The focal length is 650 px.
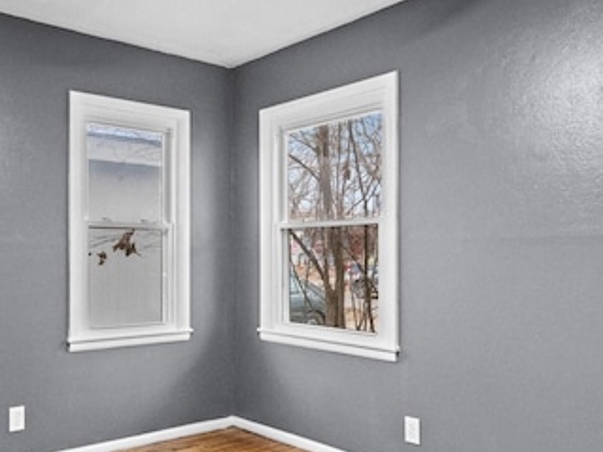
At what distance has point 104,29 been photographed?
12.5ft

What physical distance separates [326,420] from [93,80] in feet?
8.18

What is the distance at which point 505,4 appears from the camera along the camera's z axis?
10.6ft

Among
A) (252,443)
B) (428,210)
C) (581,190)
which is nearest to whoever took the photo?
(581,190)

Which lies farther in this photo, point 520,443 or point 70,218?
point 70,218

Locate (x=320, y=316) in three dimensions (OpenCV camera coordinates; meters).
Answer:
(0.10, 0.58, 4.17)

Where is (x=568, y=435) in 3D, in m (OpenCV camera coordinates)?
(1.12, 0.90, 2.94)

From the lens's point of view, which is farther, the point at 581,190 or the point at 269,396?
the point at 269,396

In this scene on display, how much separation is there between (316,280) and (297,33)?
1532 millimetres

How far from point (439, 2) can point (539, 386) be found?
1.93 m

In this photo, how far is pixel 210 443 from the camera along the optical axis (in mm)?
4081

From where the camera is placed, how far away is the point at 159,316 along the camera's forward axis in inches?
168

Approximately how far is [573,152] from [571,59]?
15.7 inches

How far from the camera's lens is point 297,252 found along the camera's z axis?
4.29m

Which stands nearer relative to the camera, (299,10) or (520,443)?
(520,443)

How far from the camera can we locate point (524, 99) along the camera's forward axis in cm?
315

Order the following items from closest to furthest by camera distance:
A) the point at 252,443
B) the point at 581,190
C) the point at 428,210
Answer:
the point at 581,190 → the point at 428,210 → the point at 252,443

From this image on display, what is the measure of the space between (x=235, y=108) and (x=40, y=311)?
198 cm

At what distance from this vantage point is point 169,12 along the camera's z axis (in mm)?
3615

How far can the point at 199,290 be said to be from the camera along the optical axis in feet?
14.4

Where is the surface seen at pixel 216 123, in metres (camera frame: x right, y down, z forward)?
(-0.61, -0.71, 4.53)

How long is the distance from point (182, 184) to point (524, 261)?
7.22 feet

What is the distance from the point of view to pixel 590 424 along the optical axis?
289cm
